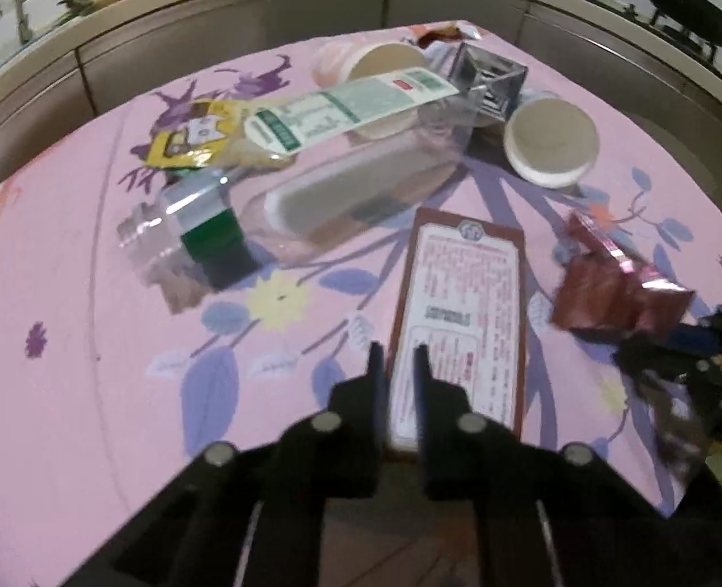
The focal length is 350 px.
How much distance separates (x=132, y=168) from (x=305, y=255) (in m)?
0.18

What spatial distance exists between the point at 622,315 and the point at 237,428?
0.18 metres

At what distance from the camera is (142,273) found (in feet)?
0.43

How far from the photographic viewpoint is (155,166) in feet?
0.58

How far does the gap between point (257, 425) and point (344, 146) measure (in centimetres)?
18.3

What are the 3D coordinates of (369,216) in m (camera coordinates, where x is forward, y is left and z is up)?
(0.192, -0.004, 0.044)

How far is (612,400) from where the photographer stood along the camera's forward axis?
0.14 m

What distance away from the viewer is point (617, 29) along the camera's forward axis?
1.200 ft

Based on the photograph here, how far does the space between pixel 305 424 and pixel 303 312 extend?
0.09 metres

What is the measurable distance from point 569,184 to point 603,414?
161mm

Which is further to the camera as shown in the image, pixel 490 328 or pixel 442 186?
pixel 442 186

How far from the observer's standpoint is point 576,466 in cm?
6.0

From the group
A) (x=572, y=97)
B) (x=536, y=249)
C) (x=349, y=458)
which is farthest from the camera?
(x=572, y=97)

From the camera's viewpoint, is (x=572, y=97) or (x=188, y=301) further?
(x=572, y=97)

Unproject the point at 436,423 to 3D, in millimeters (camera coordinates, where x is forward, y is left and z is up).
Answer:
(84, -19, -34)

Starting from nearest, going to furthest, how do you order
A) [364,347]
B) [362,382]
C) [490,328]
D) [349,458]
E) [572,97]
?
[349,458] → [362,382] → [490,328] → [364,347] → [572,97]

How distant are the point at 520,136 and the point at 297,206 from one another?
150 mm

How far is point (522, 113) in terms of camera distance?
17.8 centimetres

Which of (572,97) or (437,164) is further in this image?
(572,97)

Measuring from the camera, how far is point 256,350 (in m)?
0.15

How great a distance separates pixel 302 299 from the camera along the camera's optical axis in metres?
0.17

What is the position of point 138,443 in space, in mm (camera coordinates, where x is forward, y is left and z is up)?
(125, 105, -70)

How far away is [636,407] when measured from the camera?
138mm
